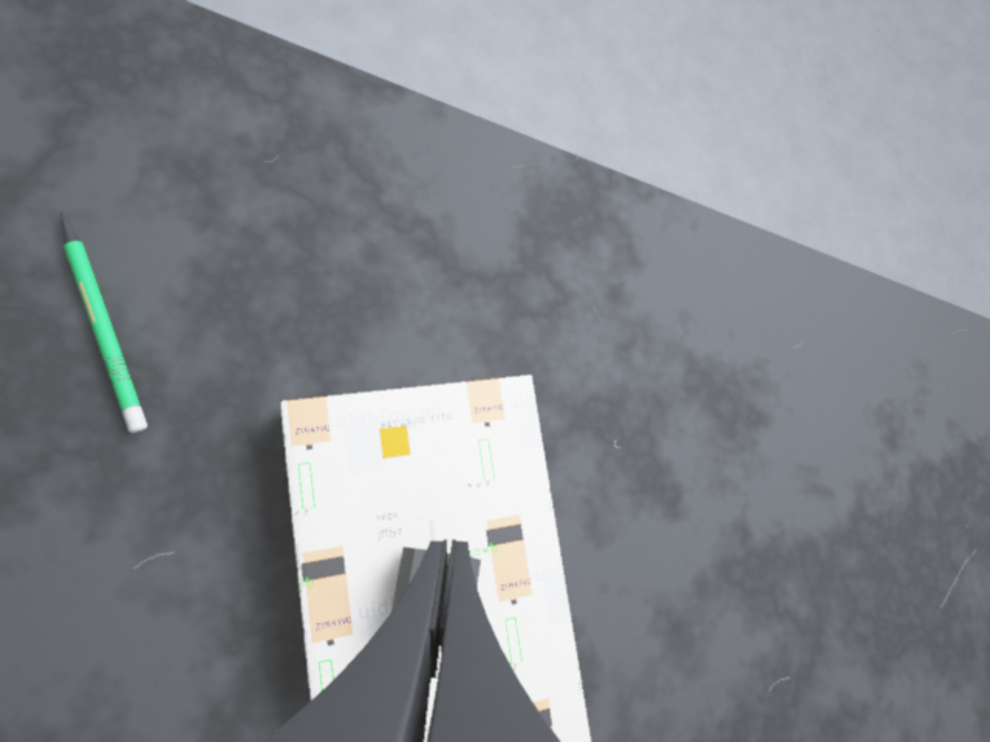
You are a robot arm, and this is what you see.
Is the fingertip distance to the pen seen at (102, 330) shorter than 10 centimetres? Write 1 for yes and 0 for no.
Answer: 0
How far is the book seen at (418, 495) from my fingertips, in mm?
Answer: Around 185 millimetres, I'd say.
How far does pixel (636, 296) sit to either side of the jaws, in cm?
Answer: Just about 9.6 centimetres right.
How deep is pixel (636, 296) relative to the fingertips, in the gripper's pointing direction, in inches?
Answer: Looks like 11.6 inches.
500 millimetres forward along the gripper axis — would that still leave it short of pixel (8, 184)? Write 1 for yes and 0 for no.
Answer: 0
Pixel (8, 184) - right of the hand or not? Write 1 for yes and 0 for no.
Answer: 0
